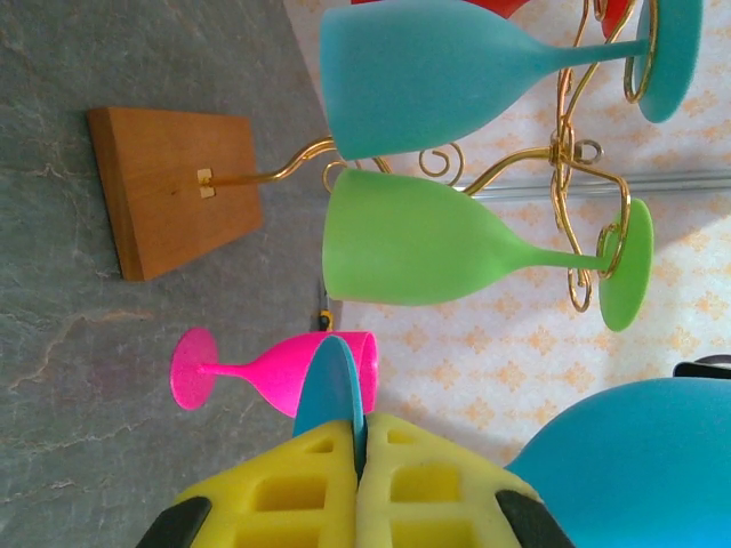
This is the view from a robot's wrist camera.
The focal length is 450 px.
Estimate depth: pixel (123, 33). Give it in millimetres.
approx. 331 mm
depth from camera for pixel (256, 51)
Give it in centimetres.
approx. 55.7 cm
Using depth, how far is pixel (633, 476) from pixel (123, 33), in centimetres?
approx. 40.1 cm
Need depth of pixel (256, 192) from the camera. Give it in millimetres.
approx. 505 mm
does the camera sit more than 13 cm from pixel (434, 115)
yes
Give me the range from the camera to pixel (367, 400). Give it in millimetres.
approx. 407 mm
